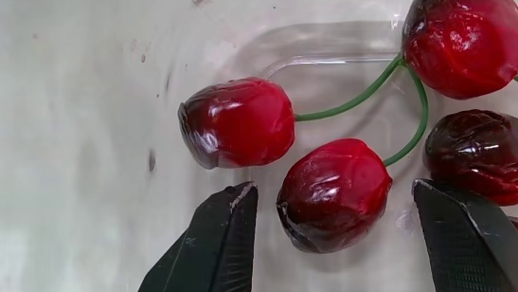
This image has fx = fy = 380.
Please check if the dark red cherry's width goes beyond 0.043 m. -> No.
